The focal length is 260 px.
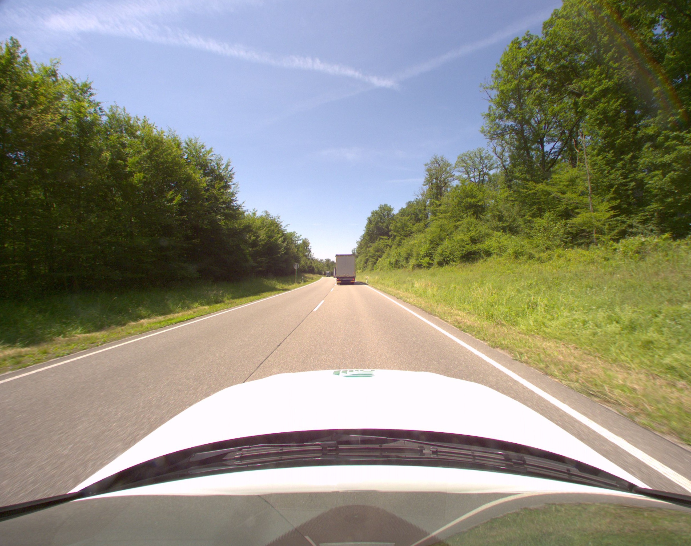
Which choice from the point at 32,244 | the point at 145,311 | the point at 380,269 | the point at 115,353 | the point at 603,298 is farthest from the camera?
the point at 380,269

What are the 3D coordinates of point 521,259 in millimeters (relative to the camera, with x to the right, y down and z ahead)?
(11229, -783, 16952)

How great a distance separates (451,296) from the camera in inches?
530

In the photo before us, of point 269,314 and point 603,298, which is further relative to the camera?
point 269,314

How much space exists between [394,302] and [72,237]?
15.0 m

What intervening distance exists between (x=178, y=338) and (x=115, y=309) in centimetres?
718

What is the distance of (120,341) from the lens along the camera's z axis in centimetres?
624

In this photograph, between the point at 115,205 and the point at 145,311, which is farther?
the point at 115,205

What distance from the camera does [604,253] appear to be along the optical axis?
37.3 ft

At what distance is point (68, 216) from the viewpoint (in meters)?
11.9

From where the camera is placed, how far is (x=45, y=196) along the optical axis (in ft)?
37.9

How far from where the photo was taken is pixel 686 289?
6.37 meters

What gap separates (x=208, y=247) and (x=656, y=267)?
2574cm

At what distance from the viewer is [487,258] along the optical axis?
75.3 feet

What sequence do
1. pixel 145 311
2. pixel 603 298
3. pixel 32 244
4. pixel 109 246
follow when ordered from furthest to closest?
pixel 109 246
pixel 32 244
pixel 145 311
pixel 603 298

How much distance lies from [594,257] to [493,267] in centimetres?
738

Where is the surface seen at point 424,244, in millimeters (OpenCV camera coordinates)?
(9817, -3613, 34430)

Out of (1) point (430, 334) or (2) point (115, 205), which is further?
(2) point (115, 205)

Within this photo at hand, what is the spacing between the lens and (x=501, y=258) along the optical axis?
738 inches

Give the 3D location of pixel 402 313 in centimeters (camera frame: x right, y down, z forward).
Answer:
(194, 153, 952)

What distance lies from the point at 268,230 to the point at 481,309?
124 ft

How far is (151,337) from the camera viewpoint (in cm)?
650

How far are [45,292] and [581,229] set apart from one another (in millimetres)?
29582
